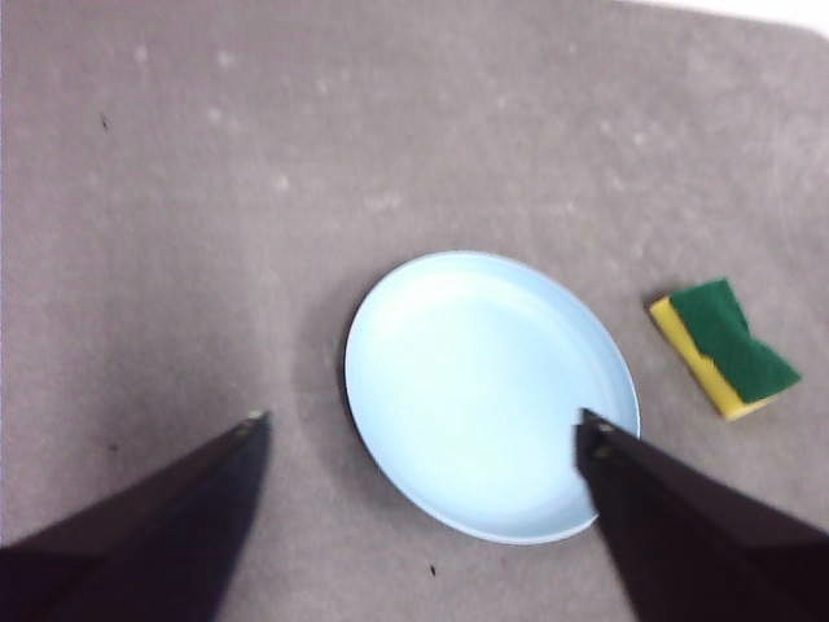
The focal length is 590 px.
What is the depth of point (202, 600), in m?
0.100
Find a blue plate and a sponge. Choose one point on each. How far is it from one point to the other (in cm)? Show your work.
Blue plate: at (476, 359), depth ~ 41.2 cm
Sponge: at (738, 369), depth ~ 45.1 cm
Difference in the image plane ~ 20.4 cm
Depth difference = 45.1 - 41.2 = 3.9 cm
Straight-line distance = sqrt(difference in the image plane**2 + depth difference**2) = sqrt(20.4**2 + 3.9**2) = 20.8 cm
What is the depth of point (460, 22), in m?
0.649
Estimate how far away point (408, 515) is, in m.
0.344
